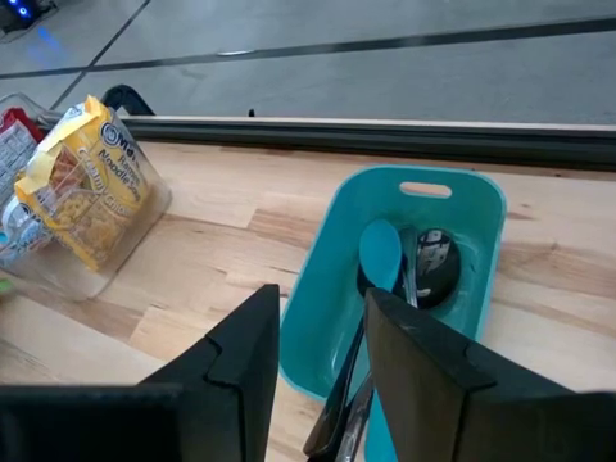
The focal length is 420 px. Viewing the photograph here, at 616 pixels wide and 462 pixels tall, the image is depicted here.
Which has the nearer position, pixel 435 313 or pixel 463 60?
pixel 435 313

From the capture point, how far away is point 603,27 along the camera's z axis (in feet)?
5.065

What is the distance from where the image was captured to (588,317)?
0.248 m

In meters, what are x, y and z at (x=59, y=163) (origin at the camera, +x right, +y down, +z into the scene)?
(-0.199, -0.054, 0.321)

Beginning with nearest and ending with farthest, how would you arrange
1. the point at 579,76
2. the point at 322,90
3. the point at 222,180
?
1. the point at 222,180
2. the point at 579,76
3. the point at 322,90

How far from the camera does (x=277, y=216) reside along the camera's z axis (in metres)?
0.371

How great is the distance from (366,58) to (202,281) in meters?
1.789

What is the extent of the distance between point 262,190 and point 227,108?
1772 millimetres

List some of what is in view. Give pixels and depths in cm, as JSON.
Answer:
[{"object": "teal bin", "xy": [420, 220], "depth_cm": 30.3}]

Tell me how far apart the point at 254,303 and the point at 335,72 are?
6.487 ft

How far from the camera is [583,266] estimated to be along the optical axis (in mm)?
265

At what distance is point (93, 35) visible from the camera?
325.9cm

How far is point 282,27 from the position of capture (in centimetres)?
231.7

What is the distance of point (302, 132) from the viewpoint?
0.400 meters

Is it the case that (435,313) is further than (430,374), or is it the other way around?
(435,313)

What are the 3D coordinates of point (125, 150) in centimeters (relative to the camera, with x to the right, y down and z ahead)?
(-16.8, -7.4, 37.2)

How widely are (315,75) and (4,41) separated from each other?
12.919 feet

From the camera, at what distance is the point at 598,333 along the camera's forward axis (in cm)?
24.2
